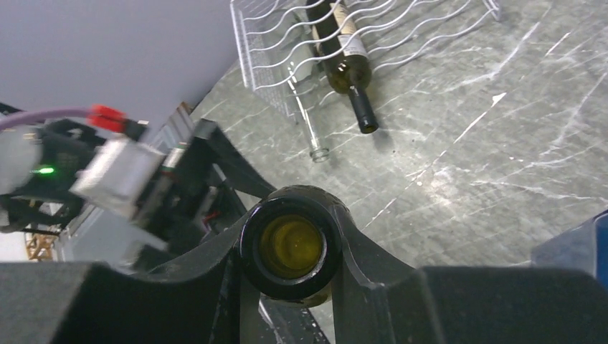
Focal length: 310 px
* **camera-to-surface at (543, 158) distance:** 39.3 cm.
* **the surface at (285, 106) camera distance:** 57.1 cm.
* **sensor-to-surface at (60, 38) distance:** 55.5 cm.
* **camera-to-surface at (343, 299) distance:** 8.4 cm.
